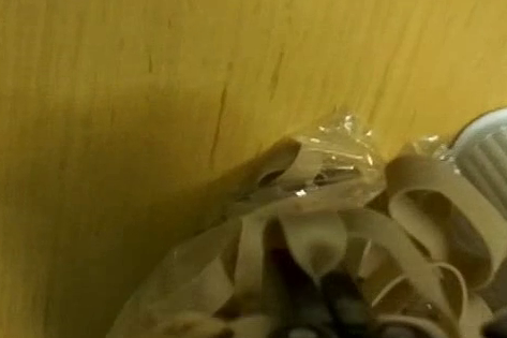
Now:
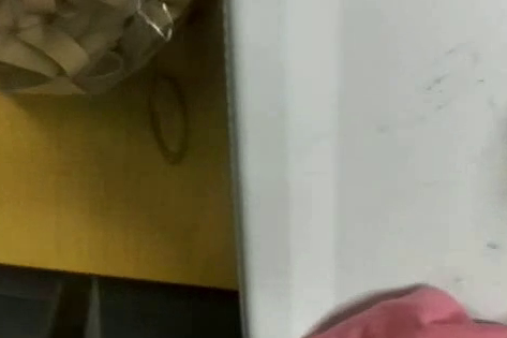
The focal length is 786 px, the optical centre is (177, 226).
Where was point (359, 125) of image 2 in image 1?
out of view
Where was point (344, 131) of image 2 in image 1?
out of view
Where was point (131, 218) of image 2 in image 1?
out of view
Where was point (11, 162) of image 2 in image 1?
out of view
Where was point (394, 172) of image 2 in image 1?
out of view
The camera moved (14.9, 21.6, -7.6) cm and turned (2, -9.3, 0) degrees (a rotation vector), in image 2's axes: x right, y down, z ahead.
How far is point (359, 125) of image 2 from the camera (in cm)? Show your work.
In image 1: out of view, so can't triangulate
Depth by eye ≈ 31.2 cm
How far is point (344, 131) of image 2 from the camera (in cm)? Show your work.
In image 1: out of view, so can't triangulate
Depth by eye ≈ 31.4 cm
